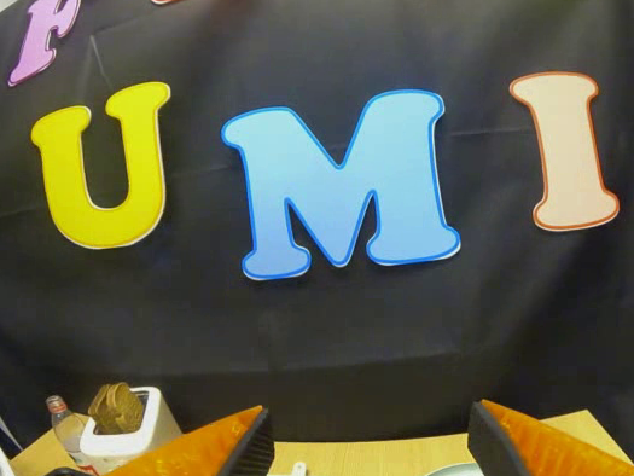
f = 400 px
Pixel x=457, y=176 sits fifty-seven centimetres from the camera.
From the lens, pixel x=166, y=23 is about sixty-one centimetres away.
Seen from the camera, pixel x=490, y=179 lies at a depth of fifty-six centimetres.
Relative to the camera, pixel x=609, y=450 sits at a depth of forty centimetres.
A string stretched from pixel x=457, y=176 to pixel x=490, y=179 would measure six centimetres.
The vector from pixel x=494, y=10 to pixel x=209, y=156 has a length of fifty-nine centimetres.
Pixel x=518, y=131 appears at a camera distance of fifty-five centimetres.
